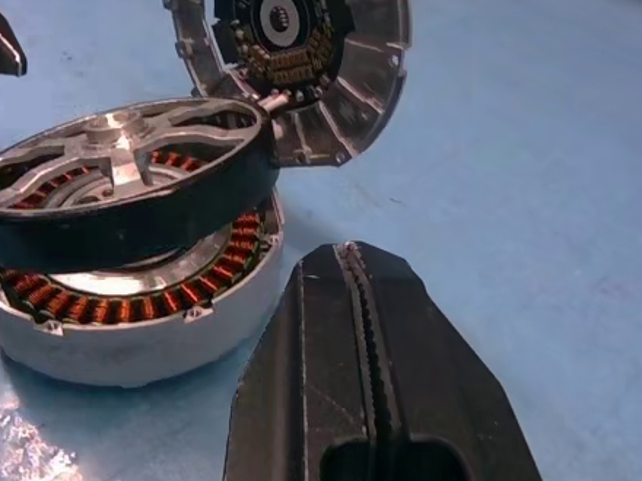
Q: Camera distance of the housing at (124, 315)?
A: Close to 150 mm.
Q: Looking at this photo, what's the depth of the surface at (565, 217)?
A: The camera is 244 mm from the surface at (565, 217).
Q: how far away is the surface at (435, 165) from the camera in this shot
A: Roughly 263 mm.
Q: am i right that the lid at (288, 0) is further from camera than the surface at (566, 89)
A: Nope.
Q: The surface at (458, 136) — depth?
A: It's 284 mm away.
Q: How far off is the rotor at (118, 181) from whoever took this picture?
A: Approximately 160 mm.
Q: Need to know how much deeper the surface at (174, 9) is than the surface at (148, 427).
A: Looks like 28 mm.
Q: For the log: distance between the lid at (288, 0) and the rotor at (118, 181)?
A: It comes to 73 mm.
